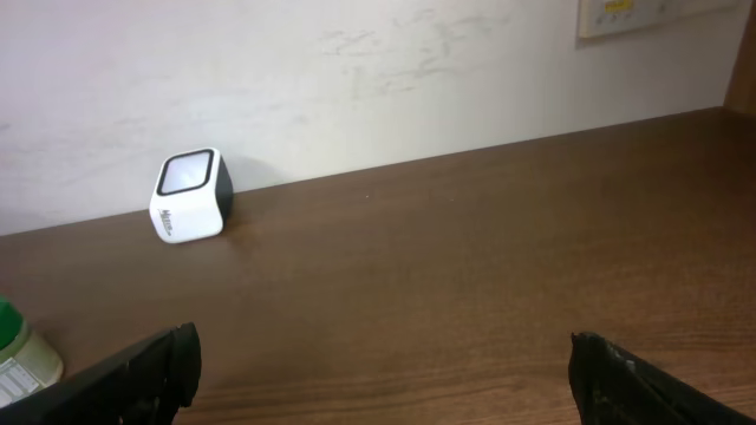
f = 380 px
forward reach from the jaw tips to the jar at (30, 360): 15.8 cm
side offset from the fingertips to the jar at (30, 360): 28.3 cm to the left
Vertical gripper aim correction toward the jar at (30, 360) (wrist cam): down
